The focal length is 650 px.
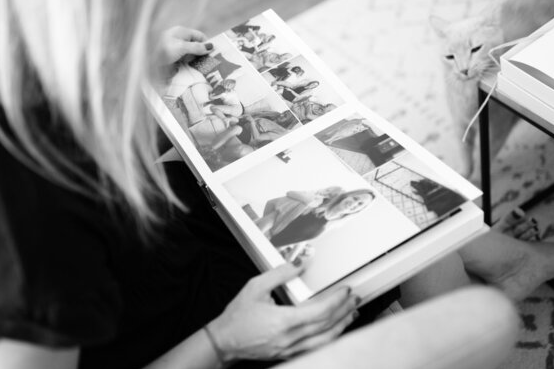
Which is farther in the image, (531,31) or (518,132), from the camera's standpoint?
(518,132)

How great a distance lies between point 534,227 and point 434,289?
478 millimetres

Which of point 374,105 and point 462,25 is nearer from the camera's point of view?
point 462,25

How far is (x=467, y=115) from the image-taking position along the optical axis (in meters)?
1.33

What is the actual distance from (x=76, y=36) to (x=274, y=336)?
1.16 ft

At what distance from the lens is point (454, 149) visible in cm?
152

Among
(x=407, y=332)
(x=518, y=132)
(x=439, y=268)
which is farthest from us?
(x=518, y=132)

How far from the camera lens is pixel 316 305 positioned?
26.0 inches

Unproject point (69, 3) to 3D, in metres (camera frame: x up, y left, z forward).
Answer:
(0.14, 0.16, 0.50)

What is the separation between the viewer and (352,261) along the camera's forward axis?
0.69 meters

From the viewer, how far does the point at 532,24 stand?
4.04 feet

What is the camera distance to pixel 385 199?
74 cm

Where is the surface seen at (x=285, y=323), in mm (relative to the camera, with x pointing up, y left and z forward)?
(-139, -8, 661)

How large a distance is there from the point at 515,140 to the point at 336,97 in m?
0.81

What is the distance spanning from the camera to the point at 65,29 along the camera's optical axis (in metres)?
0.50

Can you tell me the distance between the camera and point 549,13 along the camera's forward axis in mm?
1233

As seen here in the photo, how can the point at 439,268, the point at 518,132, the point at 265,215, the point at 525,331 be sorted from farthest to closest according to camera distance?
1. the point at 518,132
2. the point at 525,331
3. the point at 439,268
4. the point at 265,215

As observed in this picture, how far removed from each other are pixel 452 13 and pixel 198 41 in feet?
3.53

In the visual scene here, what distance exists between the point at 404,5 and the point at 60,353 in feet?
5.17

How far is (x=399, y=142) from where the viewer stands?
0.79 metres

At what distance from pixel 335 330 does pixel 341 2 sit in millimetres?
1436

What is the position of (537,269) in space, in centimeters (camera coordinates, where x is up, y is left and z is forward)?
(-14, -44, 115)

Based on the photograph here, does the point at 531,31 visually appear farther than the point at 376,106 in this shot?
No
